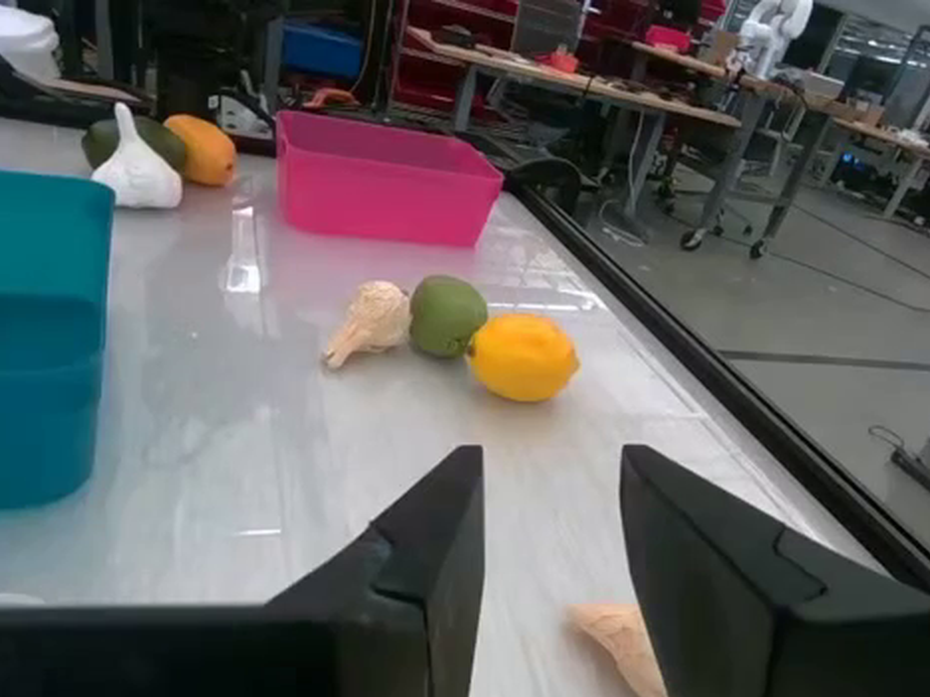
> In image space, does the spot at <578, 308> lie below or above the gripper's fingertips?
above
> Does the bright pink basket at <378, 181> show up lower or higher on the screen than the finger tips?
higher
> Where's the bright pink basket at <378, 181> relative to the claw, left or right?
left
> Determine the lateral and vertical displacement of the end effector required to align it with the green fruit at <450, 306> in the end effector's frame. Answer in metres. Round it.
left: 0.04 and down: 0.05
